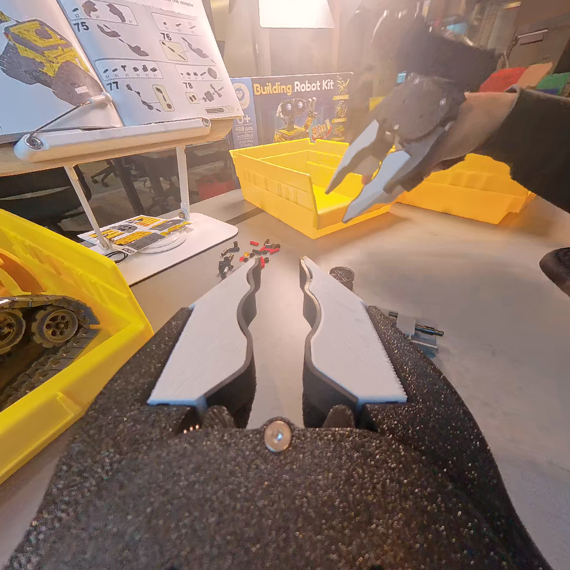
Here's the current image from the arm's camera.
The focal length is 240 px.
[request] Could you estimate how far the black pin near (429, 331) is from the camera? Measure in centimeters.
[reply] about 21.8 centimetres
[request] So how far away from us is the white stand near (185, 237) in this picture? Measure in centimeters.
[reply] about 40.7 centimetres
[request] Please tell me the depth of the bench near (432, 277) as seen from the camera. Measure in centimeters.
[reply] about 29.8 centimetres
[request] How much further from the lens than the tracked model near (46, 327) is the spot at (212, 147)? Measure in centimeters.
[reply] about 141.5 centimetres
[request] Looking at this photo, what's the depth of the spot at (117, 235)? Measure in centimeters.
[reply] about 44.0 centimetres
[request] hey which is further back, the spot at (377, 81) or the open instruction booklet near (139, 55)
[reply] the spot at (377, 81)
[request] how far apart the open instruction booklet near (139, 55) and the black pin near (429, 331)
Measure in centimeters.
[reply] about 44.3 centimetres
